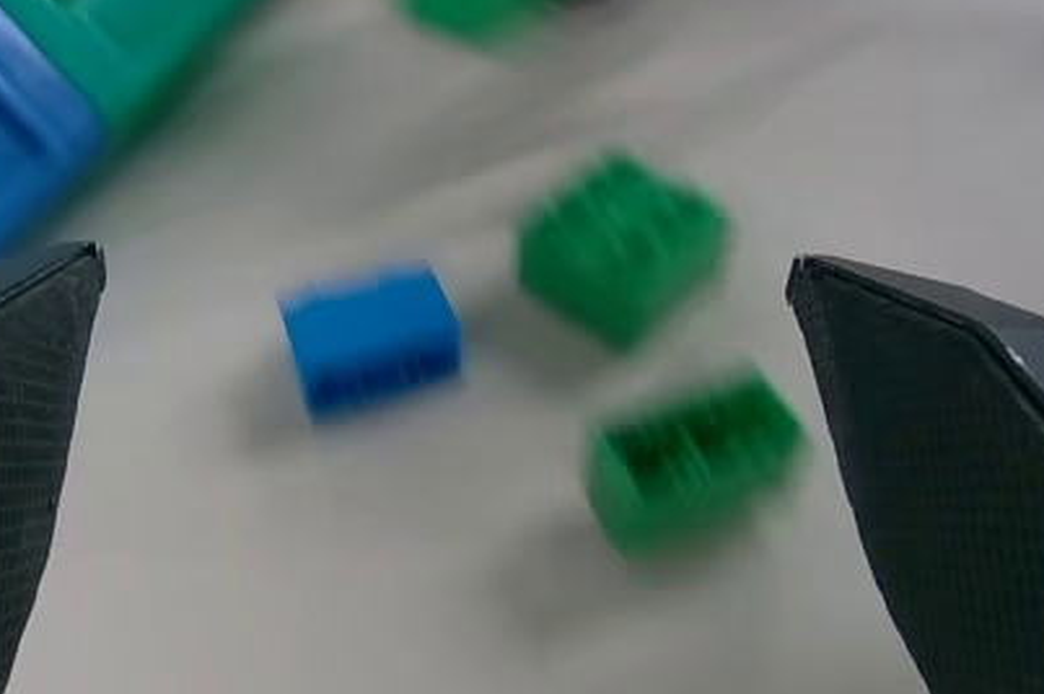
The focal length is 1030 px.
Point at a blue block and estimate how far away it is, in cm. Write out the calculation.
Pixel: (382, 335)
Edge pixels: (296, 359), (457, 318)
Size in pixels = √((457 − 296)² + (359 − 318)²) = 166 px
True size ≈ 3.2 cm
Distance = focal length × true size / size in pixels = 1030 × 3.2 / 166 = 19.9 cm
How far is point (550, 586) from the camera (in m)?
0.171
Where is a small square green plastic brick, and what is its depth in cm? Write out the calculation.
Pixel: (617, 249)
Edge pixels: (552, 306), (688, 186)
Size in pixels = √((688 − 552)² + (306 − 186)²) = 181 px
True size ≈ 3.7 cm
Distance = focal length × true size / size in pixels = 1030 × 3.7 / 181 = 21.1 cm
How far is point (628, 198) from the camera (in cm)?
21.1
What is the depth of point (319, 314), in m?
0.198
